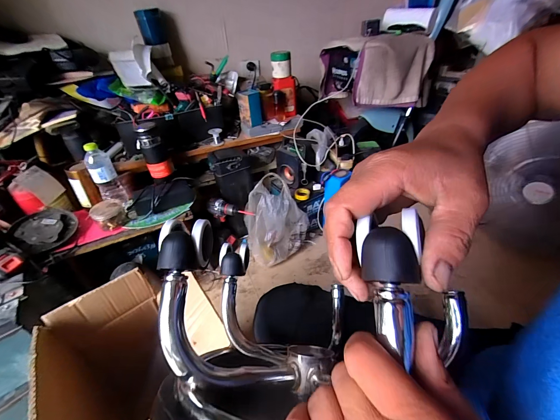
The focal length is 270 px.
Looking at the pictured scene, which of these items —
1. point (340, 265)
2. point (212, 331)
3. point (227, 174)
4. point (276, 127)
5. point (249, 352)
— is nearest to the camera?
point (340, 265)

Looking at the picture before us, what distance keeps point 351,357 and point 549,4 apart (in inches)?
57.21

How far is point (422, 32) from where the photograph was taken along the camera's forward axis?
1046mm

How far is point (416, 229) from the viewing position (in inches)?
6.86

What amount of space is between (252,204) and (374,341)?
2.740 feet

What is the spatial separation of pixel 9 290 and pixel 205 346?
48.2cm

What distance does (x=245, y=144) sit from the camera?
1076mm

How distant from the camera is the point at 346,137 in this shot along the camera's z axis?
1.11 meters

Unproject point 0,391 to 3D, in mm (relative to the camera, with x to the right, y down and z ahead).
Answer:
(-597, 388, 588)

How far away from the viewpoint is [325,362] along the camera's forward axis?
0.28 meters

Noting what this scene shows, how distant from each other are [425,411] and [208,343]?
428mm

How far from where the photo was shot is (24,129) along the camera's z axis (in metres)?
0.78

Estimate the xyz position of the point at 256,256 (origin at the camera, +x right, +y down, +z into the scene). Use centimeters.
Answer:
(-8.9, 16.9, 101.7)

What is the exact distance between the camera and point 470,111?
250mm

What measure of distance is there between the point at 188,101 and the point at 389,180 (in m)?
0.95

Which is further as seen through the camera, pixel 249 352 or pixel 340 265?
pixel 249 352

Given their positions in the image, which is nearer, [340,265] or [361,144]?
[340,265]

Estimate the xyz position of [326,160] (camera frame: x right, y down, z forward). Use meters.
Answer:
(0.188, -0.206, 1.106)

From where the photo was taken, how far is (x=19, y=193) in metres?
0.80

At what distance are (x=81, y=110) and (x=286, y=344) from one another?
94.4 cm

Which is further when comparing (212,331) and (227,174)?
(227,174)

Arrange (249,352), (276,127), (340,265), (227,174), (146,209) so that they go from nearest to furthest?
(340,265), (249,352), (146,209), (227,174), (276,127)

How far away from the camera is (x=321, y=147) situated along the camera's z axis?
1084 millimetres
